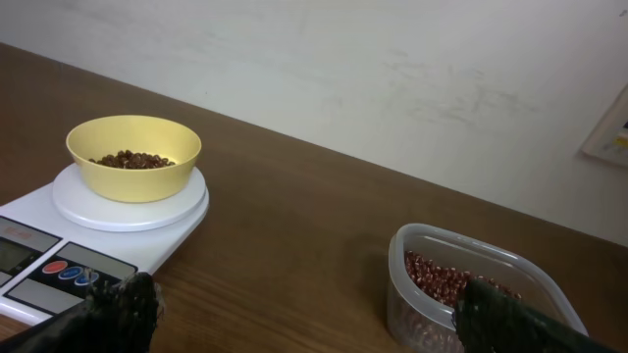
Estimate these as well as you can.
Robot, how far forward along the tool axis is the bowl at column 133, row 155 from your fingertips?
26.1 centimetres
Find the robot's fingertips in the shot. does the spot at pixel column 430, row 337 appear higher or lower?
lower
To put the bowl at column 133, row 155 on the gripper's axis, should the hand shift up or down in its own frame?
down
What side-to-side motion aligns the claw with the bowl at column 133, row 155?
20.2 centimetres left
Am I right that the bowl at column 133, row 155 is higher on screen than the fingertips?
yes
